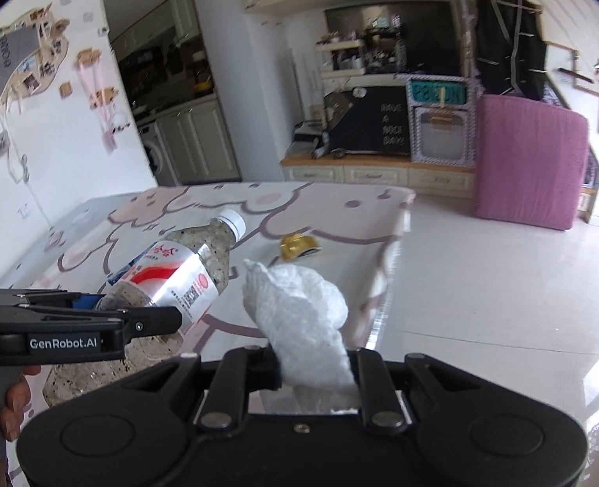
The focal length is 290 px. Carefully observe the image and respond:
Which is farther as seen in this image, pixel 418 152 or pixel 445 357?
pixel 418 152

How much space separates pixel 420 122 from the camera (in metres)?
1.64

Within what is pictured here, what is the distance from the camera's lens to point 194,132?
8.116 feet

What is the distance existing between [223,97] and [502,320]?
2397mm

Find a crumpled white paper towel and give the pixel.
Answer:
(298, 305)

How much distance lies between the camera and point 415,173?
1866mm

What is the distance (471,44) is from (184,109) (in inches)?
92.34

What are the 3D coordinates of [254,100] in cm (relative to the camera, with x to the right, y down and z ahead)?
(-34.2, -109.2, 203.4)

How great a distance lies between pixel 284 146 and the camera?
2.32 meters

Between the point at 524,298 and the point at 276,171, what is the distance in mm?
1986

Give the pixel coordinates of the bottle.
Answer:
(173, 278)

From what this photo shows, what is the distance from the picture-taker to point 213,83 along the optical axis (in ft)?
6.98

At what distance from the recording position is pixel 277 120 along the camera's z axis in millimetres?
2167

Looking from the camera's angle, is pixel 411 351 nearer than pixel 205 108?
Yes

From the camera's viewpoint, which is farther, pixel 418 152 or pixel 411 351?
pixel 418 152

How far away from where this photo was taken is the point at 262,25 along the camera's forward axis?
176.4 centimetres

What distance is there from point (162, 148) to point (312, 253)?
295.7 centimetres

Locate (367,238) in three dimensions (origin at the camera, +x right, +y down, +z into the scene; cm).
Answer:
(8.8, -0.7, 37.7)

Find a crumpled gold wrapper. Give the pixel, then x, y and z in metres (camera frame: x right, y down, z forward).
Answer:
[300, 246], at (0.001, 0.004, 0.354)

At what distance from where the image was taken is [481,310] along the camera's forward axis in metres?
1.08
